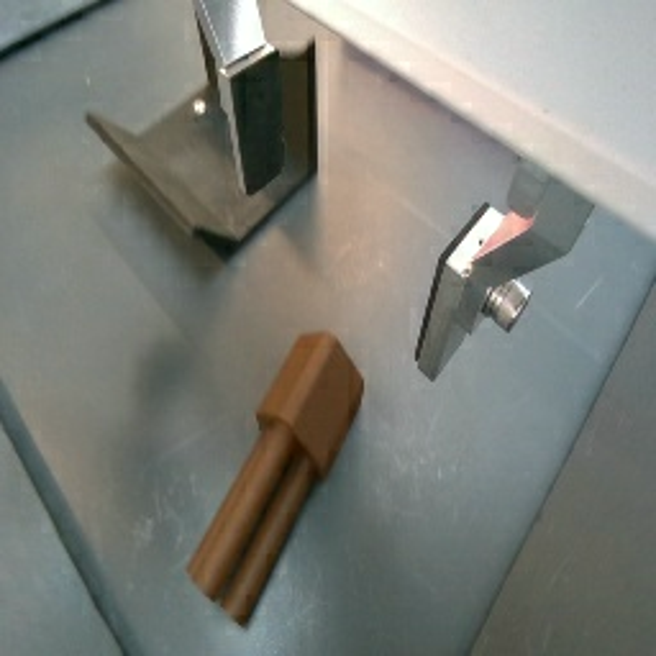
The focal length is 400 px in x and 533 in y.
The camera is separated from the spot at pixel [206, 367] by 23.1 centimetres.
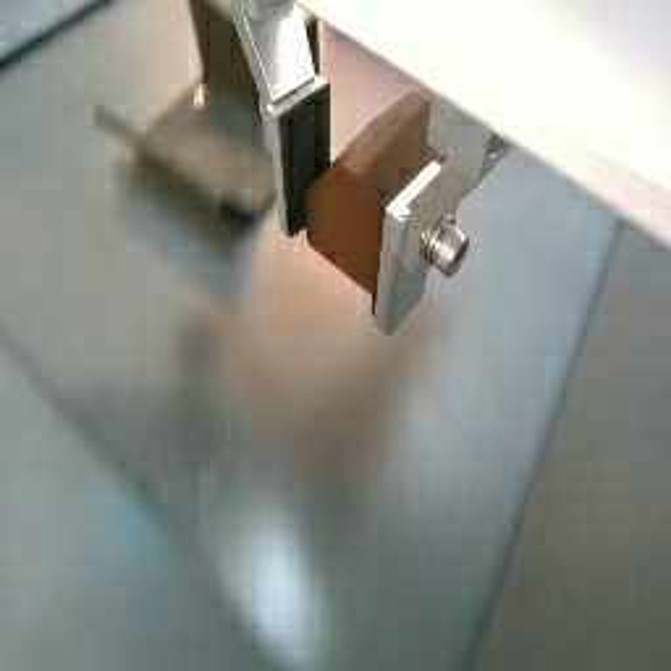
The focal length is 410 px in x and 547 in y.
The camera is separated from the spot at pixel [77, 454] by 19.8 centimetres.
